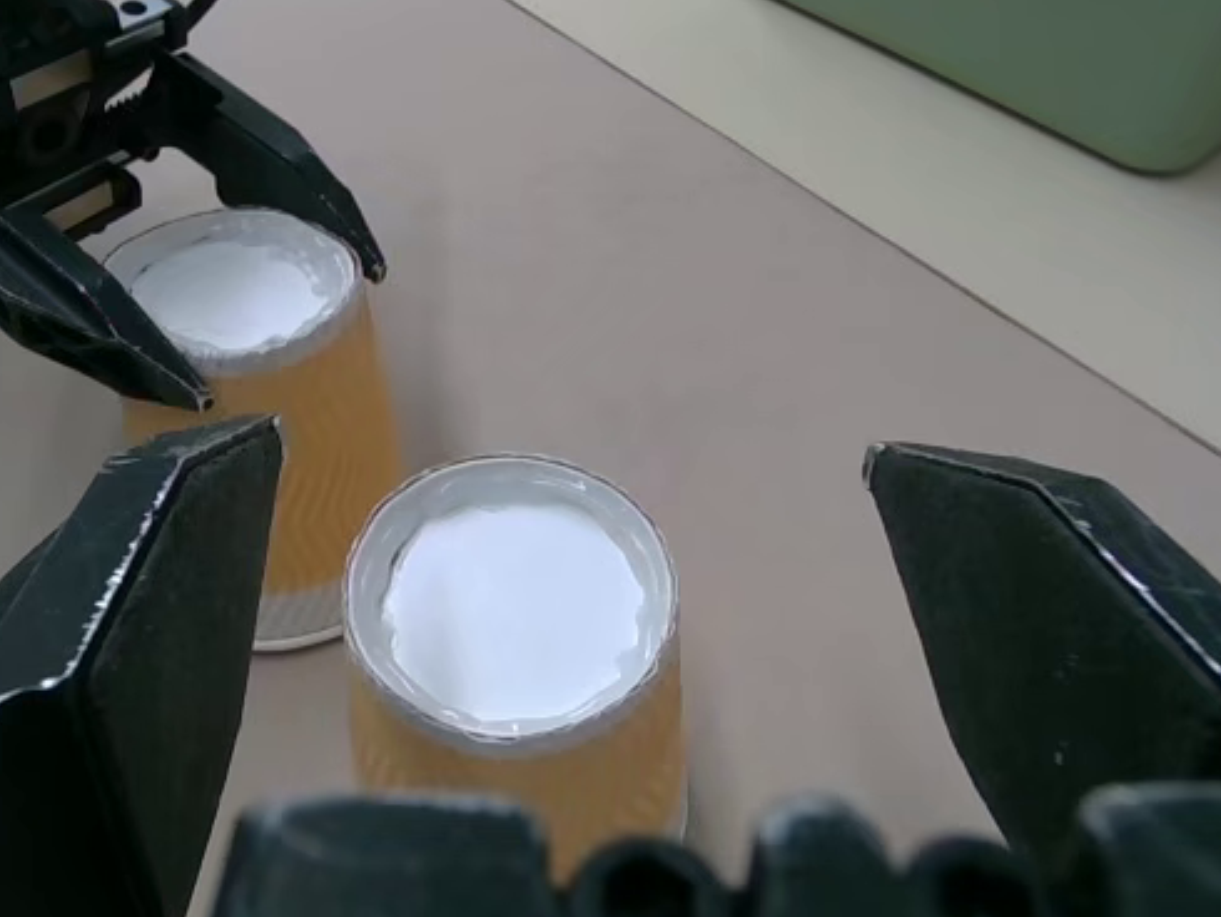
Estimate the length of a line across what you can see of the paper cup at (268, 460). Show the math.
Physical size ≈ 10.1 cm
Endpoints: (212, 212), (311, 644)
Apparent size = √((311 - 212)² + (644 - 212)²) = 443 px
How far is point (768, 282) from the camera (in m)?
0.325
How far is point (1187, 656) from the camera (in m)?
0.062
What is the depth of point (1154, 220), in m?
0.342
